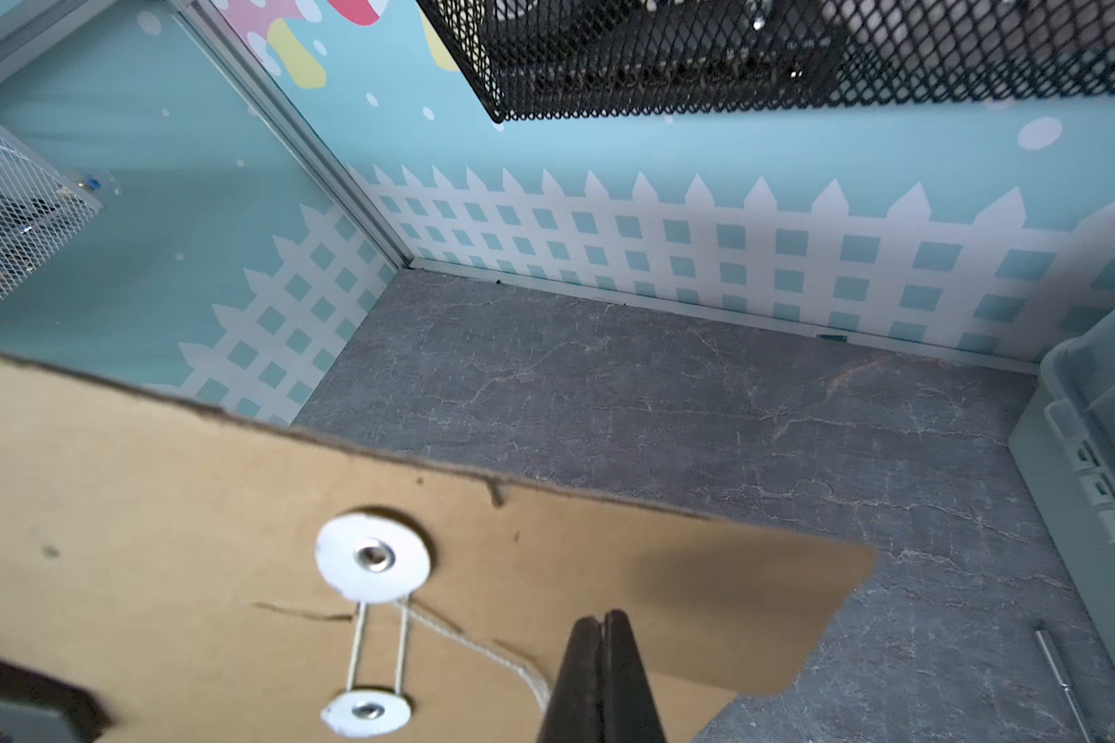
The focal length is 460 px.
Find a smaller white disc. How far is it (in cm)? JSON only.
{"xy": [367, 713], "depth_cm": 13.1}
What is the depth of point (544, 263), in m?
0.668
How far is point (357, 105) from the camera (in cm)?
56.8
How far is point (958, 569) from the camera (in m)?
0.364
